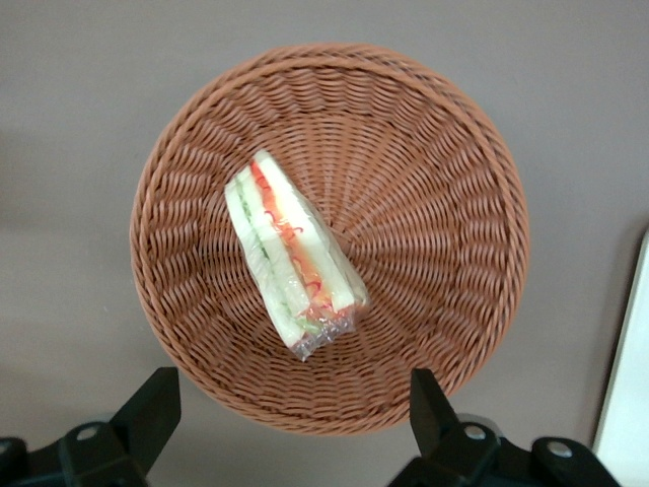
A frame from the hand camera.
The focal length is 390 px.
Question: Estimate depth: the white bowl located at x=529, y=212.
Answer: I'd need a view that shows the white bowl, and this one doesn't.

